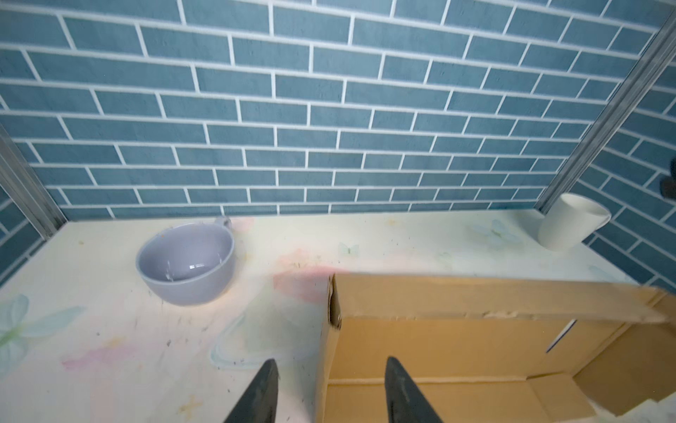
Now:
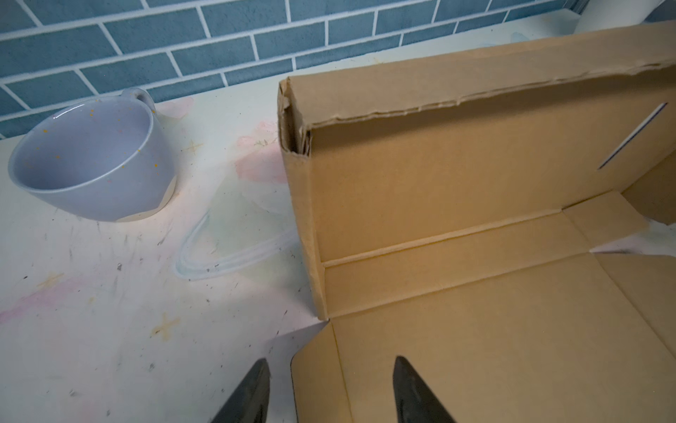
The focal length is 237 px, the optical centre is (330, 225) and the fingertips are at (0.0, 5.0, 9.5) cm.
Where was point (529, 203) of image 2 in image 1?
[495, 368]
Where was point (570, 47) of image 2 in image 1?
[487, 288]
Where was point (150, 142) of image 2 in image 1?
[228, 260]
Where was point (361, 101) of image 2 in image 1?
[367, 305]
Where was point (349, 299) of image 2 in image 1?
[342, 419]
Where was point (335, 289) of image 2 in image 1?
[332, 406]
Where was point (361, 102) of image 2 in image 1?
[367, 306]
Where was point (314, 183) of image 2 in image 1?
[339, 343]
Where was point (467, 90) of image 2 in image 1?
[422, 310]
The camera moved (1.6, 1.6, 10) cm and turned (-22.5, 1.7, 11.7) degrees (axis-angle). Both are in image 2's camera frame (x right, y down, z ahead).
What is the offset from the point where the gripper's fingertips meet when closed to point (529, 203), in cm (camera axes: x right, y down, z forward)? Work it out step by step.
Match in image 1: (495, 368)
Lens distortion: small
Corrected for the turn = (495, 368) rotated by (22.5, -1.7, -11.7) degrees = (481, 231)
Disparity in x = 481 - 529 = -48 px
Pixels from centre = 481 - 330 = 151 px
Depth = (focal length * move right - pixels from centre * move ahead) / disparity = (237 * 1.6 - 151 * 10) / (-48) = (379.2 - 1510) / (-48) = -1130.8 / (-48) = 23.6 cm
Right of the camera = (x - centre x) * depth / focal length = (529 - 330) * 23.6 / 237 = 19.8 cm
Down from the camera = (y - centre y) * depth / focal length = (203 - 225) * 23.6 / 237 = -2.2 cm
Offset = (right, down, depth) - fingertips = (19.8, -2.2, 23.6) - (0.0, 5.0, 9.5) = (19.8, -7.2, 14.1) cm
If I closed now, would that point be between the fingertips? no
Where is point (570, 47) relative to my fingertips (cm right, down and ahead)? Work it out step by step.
Match in image 1: (487, 288)
Lens distortion: small, but non-square pixels can throw off triangulation
Depth by eye ≈ 11.0 cm
Right of the camera ≈ 11.1 cm
Down from the camera ≈ -7.7 cm
Offset = (right, down, depth) - fingertips = (11.1, -7.7, 11.0) - (0.0, 5.0, 9.5) = (11.1, -12.7, 1.5) cm
If I closed now, would that point be between the fingertips? no
